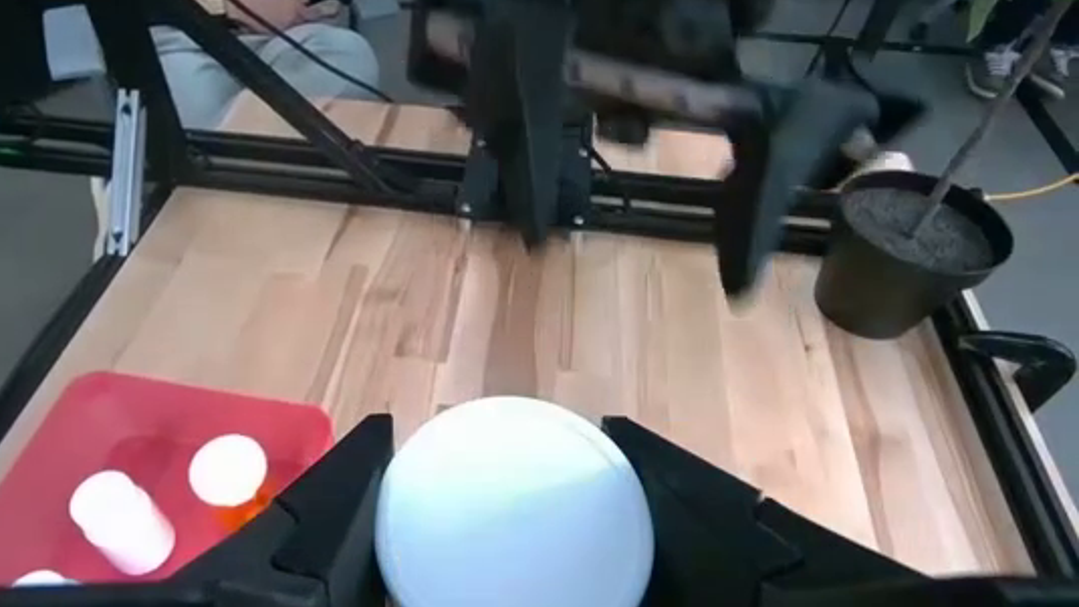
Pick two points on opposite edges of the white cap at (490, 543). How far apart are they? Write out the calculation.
True size: about 3.4 cm
Opposite edges: (376, 543), (654, 543)
Apparent size = 654 - 376 = 278 px
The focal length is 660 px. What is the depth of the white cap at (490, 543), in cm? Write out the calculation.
Depth = focal length * true size / apparent size = 660 * 3.4 / 278 = 8.1 cm
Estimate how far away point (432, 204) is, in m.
0.646
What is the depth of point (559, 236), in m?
0.630
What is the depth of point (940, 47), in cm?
243.7
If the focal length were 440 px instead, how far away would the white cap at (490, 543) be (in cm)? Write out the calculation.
Depth = focal length * true size / apparent size = 440 * 3.4 / 278 = 5.4 cm
